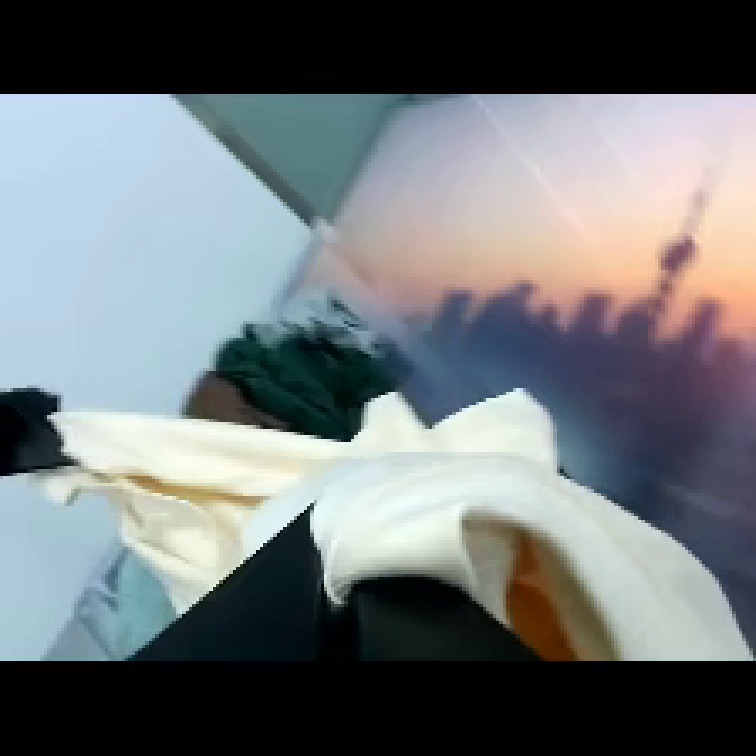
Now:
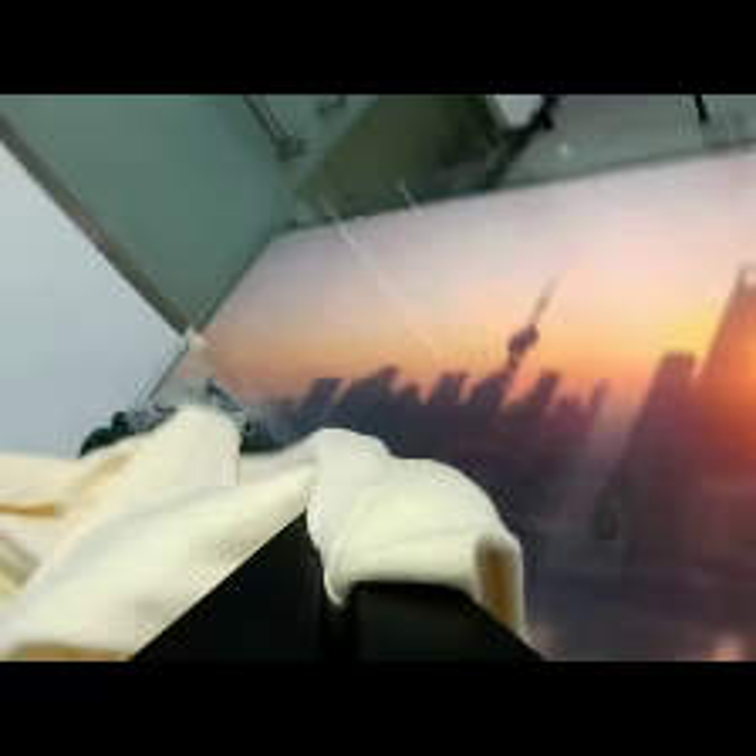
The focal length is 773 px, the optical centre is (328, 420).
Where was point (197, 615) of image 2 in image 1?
on the gripper
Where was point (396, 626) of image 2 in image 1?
on the gripper
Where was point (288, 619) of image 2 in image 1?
on the gripper
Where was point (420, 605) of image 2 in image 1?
on the gripper
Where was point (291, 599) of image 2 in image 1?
on the gripper
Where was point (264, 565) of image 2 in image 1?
on the gripper
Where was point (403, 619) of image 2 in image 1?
on the gripper
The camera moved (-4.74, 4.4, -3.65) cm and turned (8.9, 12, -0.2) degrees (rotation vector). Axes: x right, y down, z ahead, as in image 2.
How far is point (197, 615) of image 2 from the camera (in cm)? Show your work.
Same point in image 1: it moves with the camera, so can't triangulate
Depth ≈ 13.1 cm
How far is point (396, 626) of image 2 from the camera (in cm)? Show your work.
Same point in image 1: it moves with the camera, so can't triangulate
Depth ≈ 13.1 cm
